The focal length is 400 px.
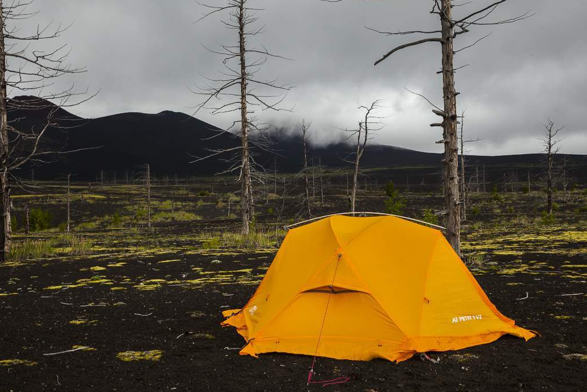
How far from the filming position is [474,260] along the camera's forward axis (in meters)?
13.2

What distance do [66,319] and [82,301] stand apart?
166cm

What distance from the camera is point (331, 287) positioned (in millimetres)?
6077

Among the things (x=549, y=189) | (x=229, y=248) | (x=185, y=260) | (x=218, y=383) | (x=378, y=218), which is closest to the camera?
(x=218, y=383)

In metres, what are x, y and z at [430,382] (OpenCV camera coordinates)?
(1.60, 2.19, 4.72)

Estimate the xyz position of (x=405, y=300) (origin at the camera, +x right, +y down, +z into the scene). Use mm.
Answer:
(1671, 1557, 5959)

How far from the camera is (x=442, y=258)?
21.2ft

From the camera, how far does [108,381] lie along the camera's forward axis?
15.7 ft

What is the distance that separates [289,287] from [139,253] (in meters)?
14.1

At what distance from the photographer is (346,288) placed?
19.8ft

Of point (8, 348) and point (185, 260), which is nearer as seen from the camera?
point (8, 348)

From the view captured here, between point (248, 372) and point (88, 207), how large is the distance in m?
56.4

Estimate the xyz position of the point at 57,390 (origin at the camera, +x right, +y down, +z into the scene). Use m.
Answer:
(-2.66, 2.19, 4.53)

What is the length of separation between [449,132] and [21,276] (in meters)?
13.3

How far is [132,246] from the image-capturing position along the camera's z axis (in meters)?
21.7

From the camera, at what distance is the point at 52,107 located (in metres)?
14.9

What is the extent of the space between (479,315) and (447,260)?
0.94 metres

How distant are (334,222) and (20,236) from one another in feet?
107

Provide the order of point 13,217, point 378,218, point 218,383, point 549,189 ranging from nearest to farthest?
point 218,383 → point 378,218 → point 549,189 → point 13,217

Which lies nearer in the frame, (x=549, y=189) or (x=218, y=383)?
(x=218, y=383)

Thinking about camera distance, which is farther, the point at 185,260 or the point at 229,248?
the point at 229,248

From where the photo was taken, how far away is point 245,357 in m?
5.66

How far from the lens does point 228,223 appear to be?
3903 cm
